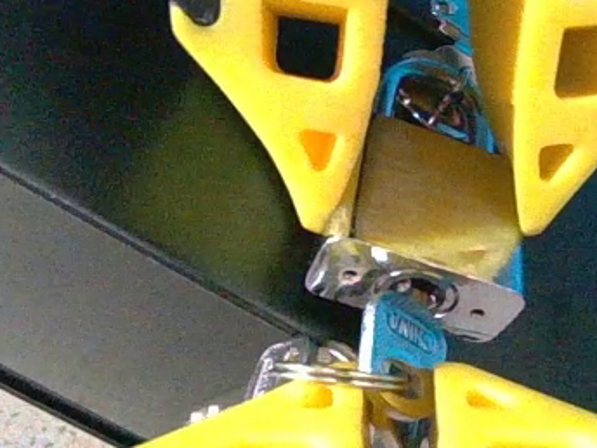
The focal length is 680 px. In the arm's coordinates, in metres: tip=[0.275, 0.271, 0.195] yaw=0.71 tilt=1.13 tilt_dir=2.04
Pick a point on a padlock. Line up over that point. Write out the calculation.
Padlock: at (426, 177)
Where the gripper would land: (399, 398)
Error right in the image ≈ -0.001 m
Error up in the image ≈ 0.030 m
Image right, in the arm's axes = (cos(yaw), sin(yaw)) = (cos(0.71), sin(0.71)) = (0.758, 0.652)
Image up, in the arm's axes = (-sin(yaw), cos(yaw)) = (-0.652, 0.758)
Move = error right × image right + error up × image up = -0.001 × (0.758, 0.652) + 0.030 × (-0.652, 0.758) = (-0.020, 0.022) m
New position = tip + move = (0.275, 0.271) + (-0.020, 0.022) = (0.255, 0.293) m
Length of the move = √((-0.020)² + 0.022²) = 0.030 m
Lined up already (within 0.02 m)? 0.030 ≥ 0.02, so no
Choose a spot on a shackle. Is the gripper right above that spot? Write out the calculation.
Shackle: at (431, 91)
Where the gripper would land: (399, 398)
Error right in the image ≈ 0.003 m
Error up in the image ≈ 0.051 m
Image right, in the arm's axes = (cos(yaw), sin(yaw)) = (cos(0.71), sin(0.71)) = (0.758, 0.652)
Image up, in the arm's axes = (-sin(yaw), cos(yaw)) = (-0.652, 0.758)
Move = error right × image right + error up × image up = 0.003 × (0.758, 0.652) + 0.051 × (-0.652, 0.758) = (-0.031, 0.041) m
New position = tip + move = (0.275, 0.271) + (-0.031, 0.041) = (0.244, 0.312) m
Length of the move = √((-0.031)² + 0.041²) = 0.051 m
Lined up (within 0.02 m)? 0.051 ≥ 0.02, so no
